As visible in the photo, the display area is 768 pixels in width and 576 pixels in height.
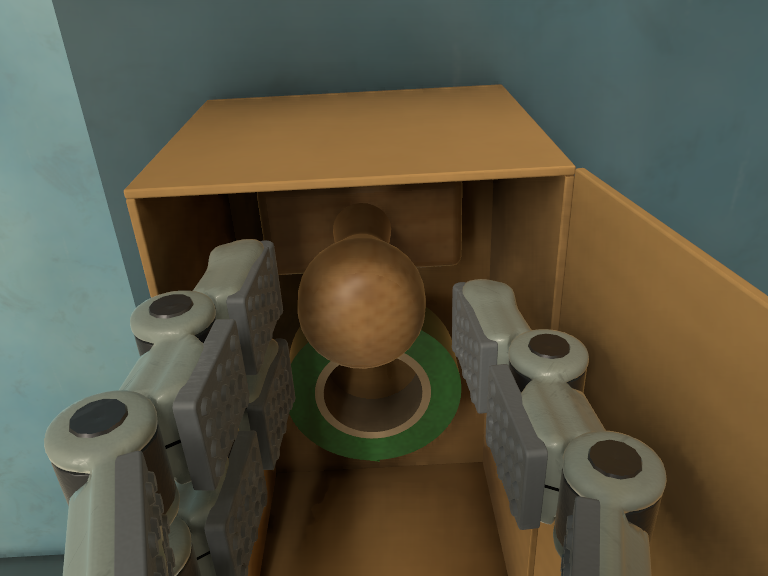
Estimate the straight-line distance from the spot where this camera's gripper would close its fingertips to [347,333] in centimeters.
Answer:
0.5

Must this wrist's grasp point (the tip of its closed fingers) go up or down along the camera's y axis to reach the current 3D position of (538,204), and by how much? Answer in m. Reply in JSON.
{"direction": "up", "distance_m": 0.031}

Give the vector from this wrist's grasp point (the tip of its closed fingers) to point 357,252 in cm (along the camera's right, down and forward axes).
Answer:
(-0.3, -2.0, 0.2)

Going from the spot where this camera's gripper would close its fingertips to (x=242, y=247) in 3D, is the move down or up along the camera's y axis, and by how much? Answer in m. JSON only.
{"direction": "up", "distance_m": 0.020}

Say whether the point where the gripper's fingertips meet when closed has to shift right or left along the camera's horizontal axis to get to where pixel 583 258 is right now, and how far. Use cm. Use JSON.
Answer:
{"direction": "right", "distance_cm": 4.3}

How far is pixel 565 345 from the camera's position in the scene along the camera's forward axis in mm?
122

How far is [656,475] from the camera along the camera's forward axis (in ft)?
0.308

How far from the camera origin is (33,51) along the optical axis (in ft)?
2.954

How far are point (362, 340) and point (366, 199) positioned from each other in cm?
6.2

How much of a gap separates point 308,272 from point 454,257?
0.065 meters

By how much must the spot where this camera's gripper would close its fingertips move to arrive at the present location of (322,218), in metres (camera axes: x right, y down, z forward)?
(-0.015, -0.033, 0.049)

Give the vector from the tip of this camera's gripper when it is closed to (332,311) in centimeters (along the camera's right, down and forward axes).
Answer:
(-0.8, -0.6, -0.1)

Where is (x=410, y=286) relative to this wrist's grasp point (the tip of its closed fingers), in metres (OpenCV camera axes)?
(0.009, -0.012, 0.002)

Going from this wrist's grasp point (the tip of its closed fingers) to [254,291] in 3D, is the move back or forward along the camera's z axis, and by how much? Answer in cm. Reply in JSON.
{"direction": "back", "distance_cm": 1.9}

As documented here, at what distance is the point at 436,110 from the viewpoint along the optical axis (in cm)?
17.0

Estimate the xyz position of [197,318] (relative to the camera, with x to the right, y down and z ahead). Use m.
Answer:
(-0.033, 0.005, 0.113)

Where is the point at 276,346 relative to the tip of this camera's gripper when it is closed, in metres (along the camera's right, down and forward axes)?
(-0.022, 0.002, 0.005)

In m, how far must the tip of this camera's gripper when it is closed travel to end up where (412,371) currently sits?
0.102

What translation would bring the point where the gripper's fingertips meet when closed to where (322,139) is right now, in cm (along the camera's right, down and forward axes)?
(-1.1, -4.7, 0.6)
